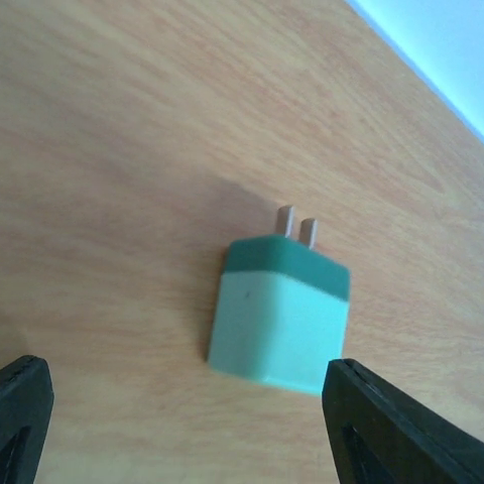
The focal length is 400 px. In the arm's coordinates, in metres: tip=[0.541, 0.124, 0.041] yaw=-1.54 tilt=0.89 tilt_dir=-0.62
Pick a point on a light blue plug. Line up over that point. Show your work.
Light blue plug: pixel (283, 299)
Where the gripper would land: (137, 369)
Error right in the picture ≈ 0.033 m
Error up in the picture ≈ 0.021 m
Picture right, in the arm's axes = (cos(yaw), sin(yaw)) = (cos(-1.54), sin(-1.54)) = (0.031, -1.000)
Picture up, in the arm's axes = (-sin(yaw), cos(yaw)) = (1.000, 0.031)
Move = error right × picture right + error up × picture up = 0.033 × (0.031, -1.000) + 0.021 × (1.000, 0.031) = (0.022, -0.032) m
Target = tip + move = (0.541, 0.124) + (0.022, -0.032) = (0.563, 0.092) m
Distance to move = √(0.022² + (-0.032)²) = 0.039 m
Lined up before the move (within 0.02 m)? 0.039 ≥ 0.02, so no
